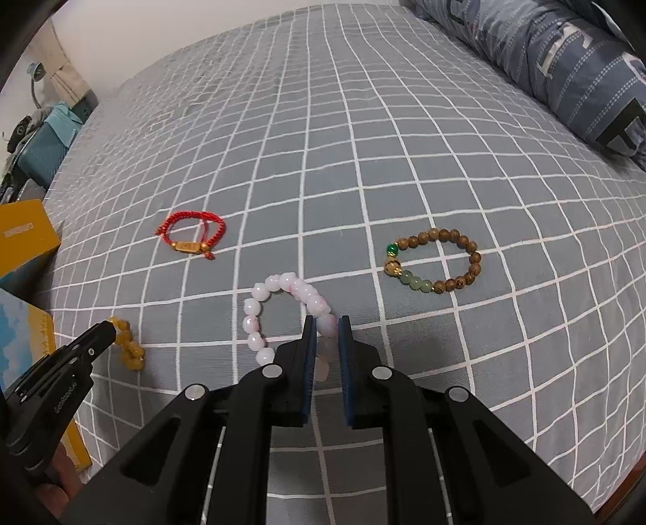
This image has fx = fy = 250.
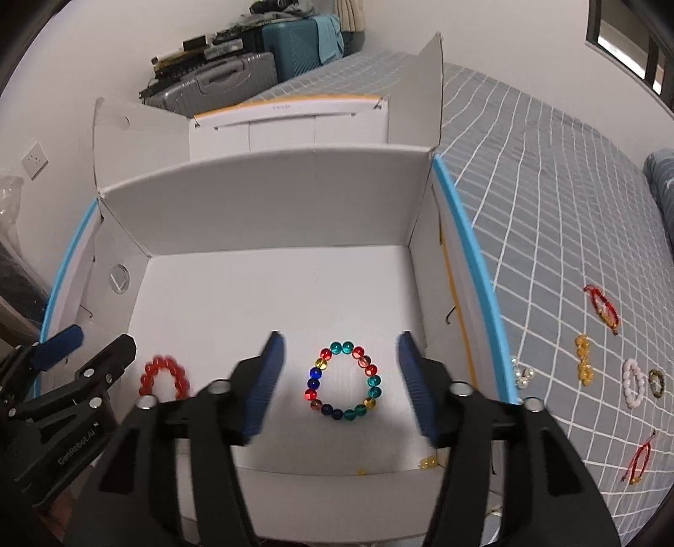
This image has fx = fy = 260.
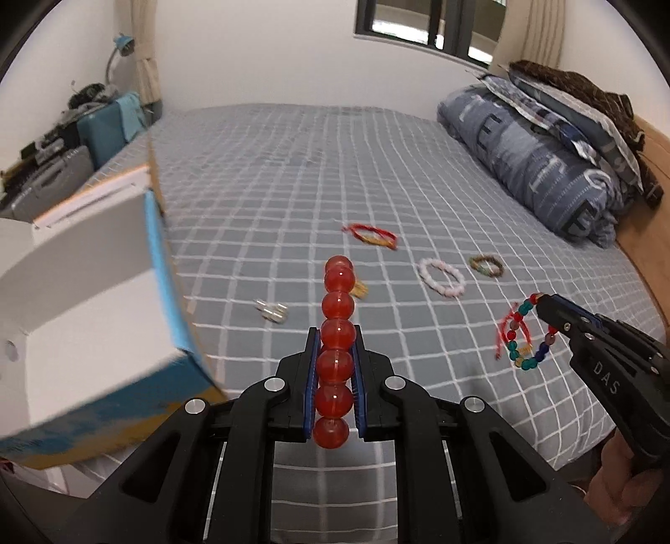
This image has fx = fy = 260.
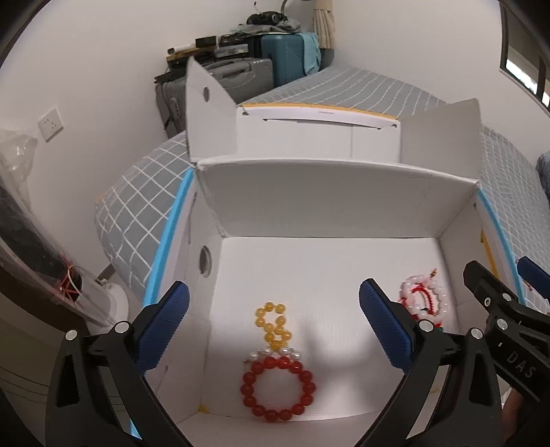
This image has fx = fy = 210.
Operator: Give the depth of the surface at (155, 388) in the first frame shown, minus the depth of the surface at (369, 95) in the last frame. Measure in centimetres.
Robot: -55.7 cm
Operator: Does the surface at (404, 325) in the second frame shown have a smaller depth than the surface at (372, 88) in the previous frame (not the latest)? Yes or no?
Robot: yes
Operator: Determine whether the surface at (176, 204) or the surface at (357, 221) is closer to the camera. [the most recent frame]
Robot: the surface at (176, 204)
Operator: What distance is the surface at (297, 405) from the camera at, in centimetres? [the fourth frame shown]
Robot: 14.9 cm
